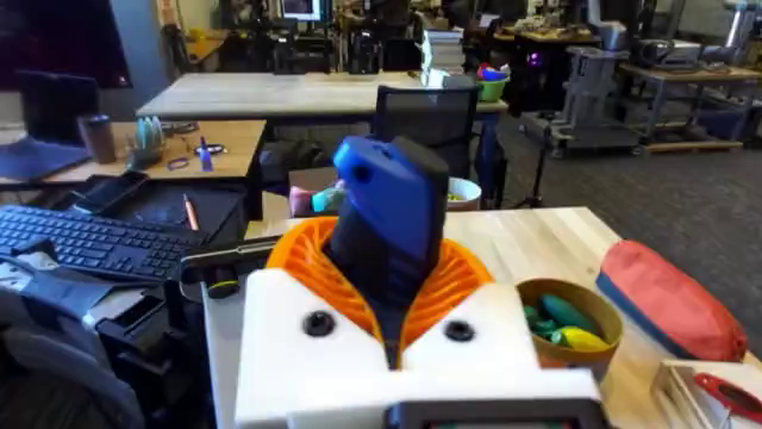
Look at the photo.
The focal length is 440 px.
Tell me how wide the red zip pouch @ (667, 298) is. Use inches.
4.0 inches
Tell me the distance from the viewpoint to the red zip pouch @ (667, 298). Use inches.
24.8 inches
